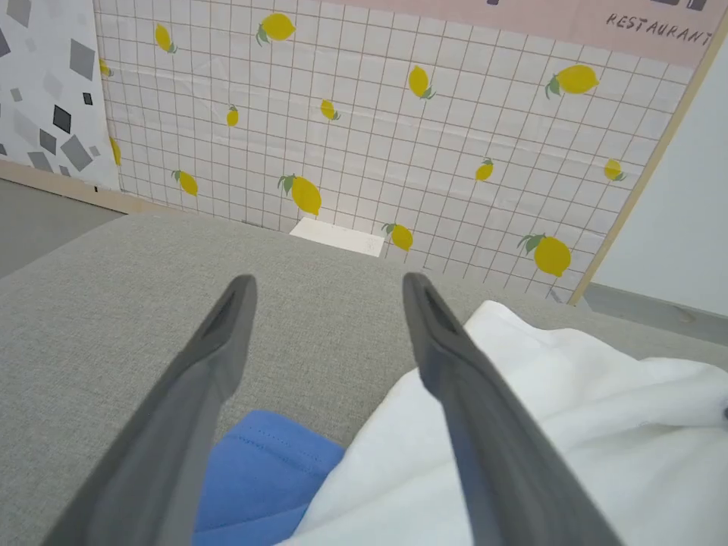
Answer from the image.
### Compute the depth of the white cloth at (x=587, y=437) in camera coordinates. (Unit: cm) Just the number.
23.9

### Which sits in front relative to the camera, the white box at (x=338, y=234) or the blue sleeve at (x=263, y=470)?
blue sleeve

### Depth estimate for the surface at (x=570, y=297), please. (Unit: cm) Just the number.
92.7

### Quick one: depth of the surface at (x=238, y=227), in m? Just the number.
0.414

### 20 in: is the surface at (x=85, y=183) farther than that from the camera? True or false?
true

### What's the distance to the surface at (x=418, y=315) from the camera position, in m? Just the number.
0.095

